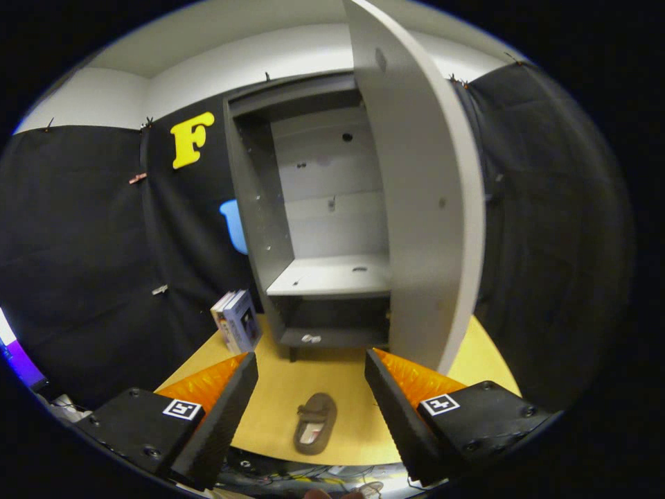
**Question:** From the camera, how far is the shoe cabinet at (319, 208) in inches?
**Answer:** 30.4 inches

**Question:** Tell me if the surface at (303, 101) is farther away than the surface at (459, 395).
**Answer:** yes

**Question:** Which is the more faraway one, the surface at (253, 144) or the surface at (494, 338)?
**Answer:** the surface at (494, 338)

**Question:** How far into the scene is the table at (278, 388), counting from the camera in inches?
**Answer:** 20.4 inches

